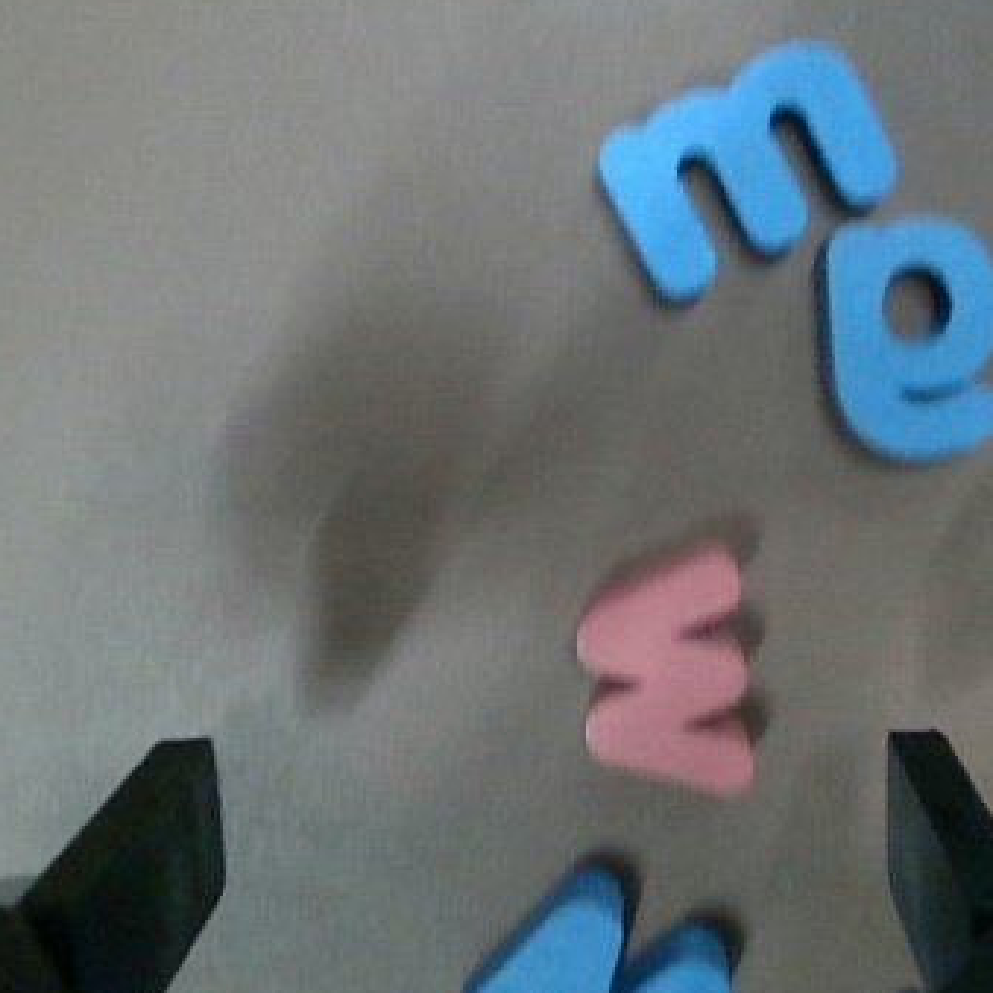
In the hand cam, gripper up or down to aim squarely at the pink letter? -> It's up.
How far does the camera sit from the pink letter? -> Estimated at 167 mm.
If you want to line up with the pink letter, is it a left or a right move? -> Right!
